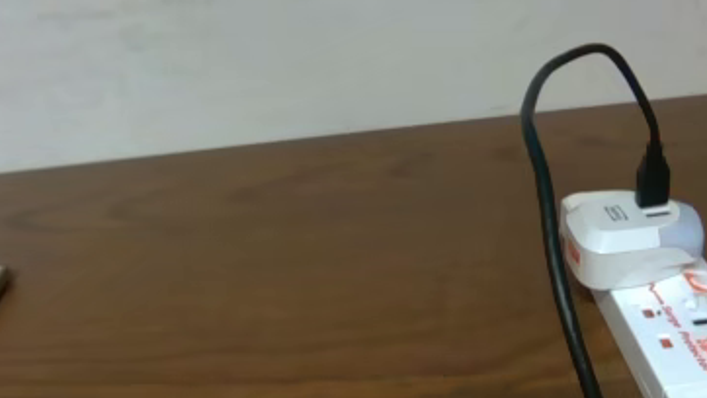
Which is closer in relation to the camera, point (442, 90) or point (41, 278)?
point (41, 278)

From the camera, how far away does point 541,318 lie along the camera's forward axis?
0.353m

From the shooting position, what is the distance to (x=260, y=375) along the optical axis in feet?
1.144

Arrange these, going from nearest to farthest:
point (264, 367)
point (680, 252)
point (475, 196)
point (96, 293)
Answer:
point (680, 252) → point (264, 367) → point (96, 293) → point (475, 196)

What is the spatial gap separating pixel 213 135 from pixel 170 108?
0.046 meters

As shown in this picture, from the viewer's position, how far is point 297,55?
590 millimetres

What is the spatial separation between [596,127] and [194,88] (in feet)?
1.226

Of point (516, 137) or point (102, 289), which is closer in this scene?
point (102, 289)

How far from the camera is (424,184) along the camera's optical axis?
516mm

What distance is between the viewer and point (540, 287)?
0.378 metres

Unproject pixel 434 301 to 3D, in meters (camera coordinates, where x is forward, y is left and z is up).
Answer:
(0.382, -0.050, -0.063)

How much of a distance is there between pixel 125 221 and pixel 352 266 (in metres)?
0.214

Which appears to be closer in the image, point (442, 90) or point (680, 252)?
point (680, 252)

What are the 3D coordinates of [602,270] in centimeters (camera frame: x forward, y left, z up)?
(32.2, -13.1, -3.7)

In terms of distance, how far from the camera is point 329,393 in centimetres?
33.0

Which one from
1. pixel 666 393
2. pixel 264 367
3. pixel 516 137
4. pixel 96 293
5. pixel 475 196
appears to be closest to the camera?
pixel 666 393

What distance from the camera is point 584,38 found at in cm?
57.0

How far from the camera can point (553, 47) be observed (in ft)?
1.891

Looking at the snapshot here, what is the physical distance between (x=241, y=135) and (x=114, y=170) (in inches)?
4.88

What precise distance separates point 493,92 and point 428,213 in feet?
0.606

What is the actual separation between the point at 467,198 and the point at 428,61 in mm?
163

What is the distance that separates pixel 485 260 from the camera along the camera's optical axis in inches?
16.18

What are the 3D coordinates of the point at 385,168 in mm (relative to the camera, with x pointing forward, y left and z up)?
(551, -29, 26)
